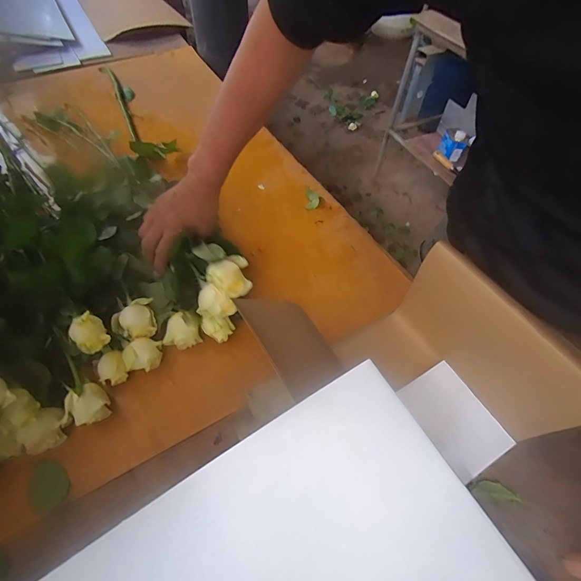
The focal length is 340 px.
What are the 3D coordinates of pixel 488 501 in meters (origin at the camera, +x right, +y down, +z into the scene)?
(0.229, 0.244, 0.390)

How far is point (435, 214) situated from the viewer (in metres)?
1.68

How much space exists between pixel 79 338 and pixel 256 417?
23.3 centimetres

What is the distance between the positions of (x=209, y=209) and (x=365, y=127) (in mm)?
1882

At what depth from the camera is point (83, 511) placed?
0.37 m

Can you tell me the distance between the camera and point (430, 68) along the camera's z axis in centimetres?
142.1

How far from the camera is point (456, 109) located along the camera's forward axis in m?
1.43

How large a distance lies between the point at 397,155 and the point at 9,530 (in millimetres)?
2095

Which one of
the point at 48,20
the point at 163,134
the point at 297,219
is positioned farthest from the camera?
the point at 48,20

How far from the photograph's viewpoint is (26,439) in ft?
1.23

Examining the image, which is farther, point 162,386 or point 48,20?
point 48,20

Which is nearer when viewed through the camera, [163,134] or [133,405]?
[133,405]

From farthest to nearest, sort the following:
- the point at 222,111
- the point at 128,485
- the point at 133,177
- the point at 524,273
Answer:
the point at 133,177, the point at 222,111, the point at 128,485, the point at 524,273

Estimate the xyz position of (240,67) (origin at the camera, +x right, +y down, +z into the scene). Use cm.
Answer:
(-6.1, -27.1, 40.9)

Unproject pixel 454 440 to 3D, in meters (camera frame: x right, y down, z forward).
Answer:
(0.197, 0.180, 0.405)

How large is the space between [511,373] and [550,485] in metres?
0.15

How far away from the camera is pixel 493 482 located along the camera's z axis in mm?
401

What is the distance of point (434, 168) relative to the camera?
1402 mm

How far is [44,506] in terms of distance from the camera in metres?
0.37

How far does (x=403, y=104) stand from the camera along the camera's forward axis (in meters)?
1.50

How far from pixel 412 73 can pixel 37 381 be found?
1643 mm

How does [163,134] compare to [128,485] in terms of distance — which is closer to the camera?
[128,485]

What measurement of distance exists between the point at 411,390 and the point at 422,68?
149.1cm
